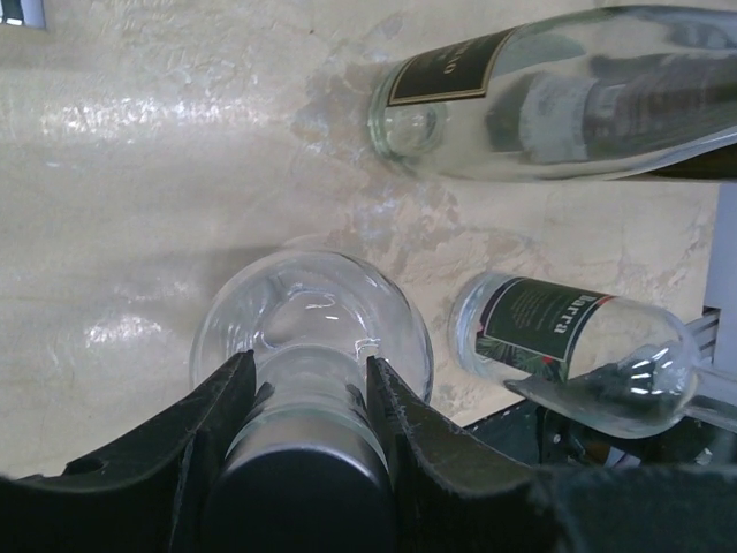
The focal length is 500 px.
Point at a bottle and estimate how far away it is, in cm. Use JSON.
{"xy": [593, 351], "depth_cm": 31.4}
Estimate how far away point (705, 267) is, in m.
0.66
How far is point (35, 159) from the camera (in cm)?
24.0
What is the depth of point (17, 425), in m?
0.26
